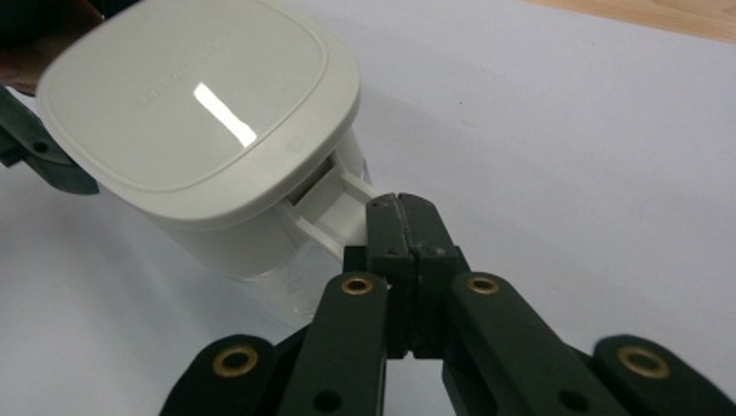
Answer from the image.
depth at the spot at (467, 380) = 6.8 centimeters
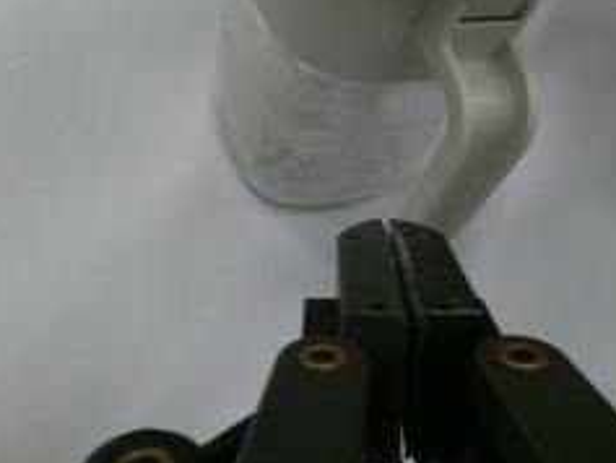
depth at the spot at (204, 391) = 16.9 centimeters
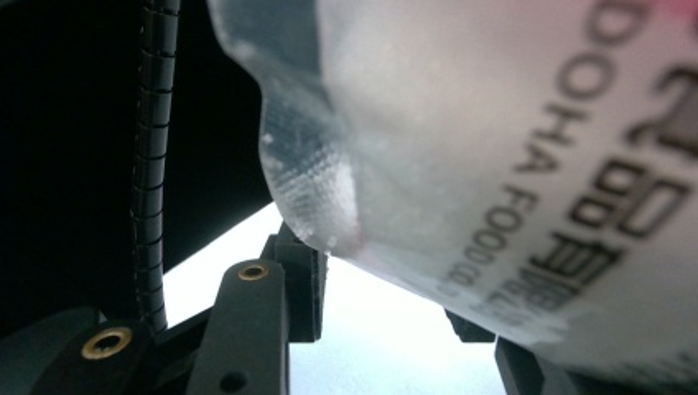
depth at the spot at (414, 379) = 22.7 centimeters
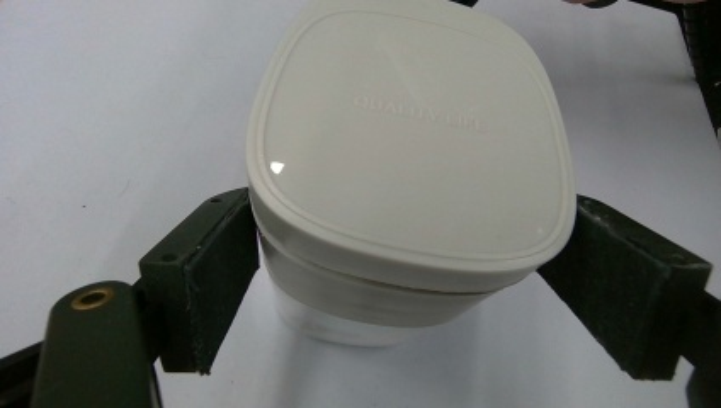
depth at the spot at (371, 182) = 7.0 centimeters
